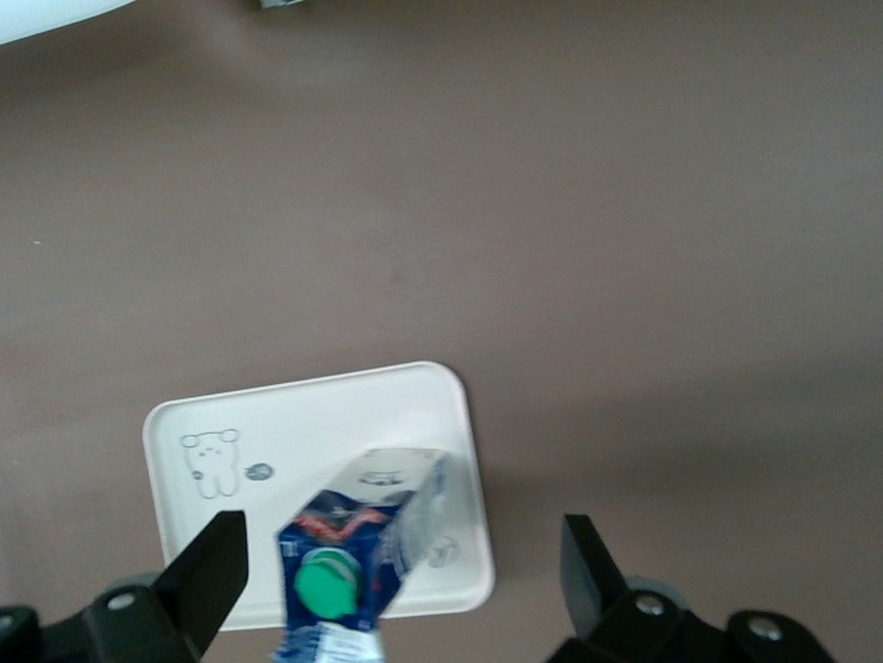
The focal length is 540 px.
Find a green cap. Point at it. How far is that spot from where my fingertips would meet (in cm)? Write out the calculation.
Where the fingertips would meet: pixel (409, 528), depth ≈ 16.4 cm
Green cap: pixel (329, 573), depth ≈ 27.7 cm
Ahead = object depth − fingertip depth = 27.7 − 16.4 = 11.3 cm
Right of the fingertips ≈ -5.0 cm
Down from the fingertips ≈ 6.5 cm
Total distance = √(ahead² + right² + down²) = √(11.3² + (-5.0)² + 6.5²) = 14.0 cm
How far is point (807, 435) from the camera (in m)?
0.42
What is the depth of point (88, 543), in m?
0.53
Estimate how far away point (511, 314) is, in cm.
45.7
